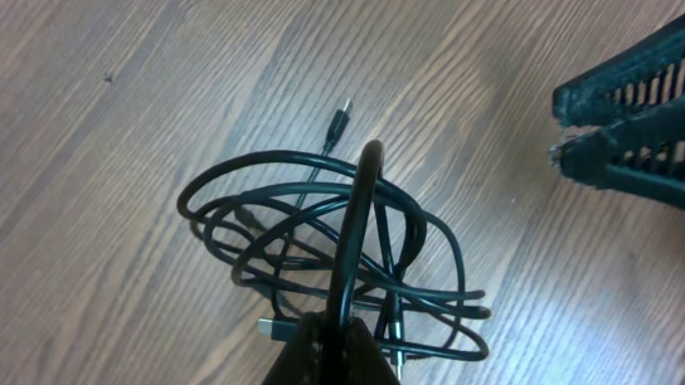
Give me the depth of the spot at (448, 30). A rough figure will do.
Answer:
The spot at (448, 30) sits about 0.39 metres away.
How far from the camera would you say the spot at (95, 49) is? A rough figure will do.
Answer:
Its depth is about 0.37 metres.
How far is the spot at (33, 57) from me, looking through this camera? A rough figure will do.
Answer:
The depth is 0.36 metres.
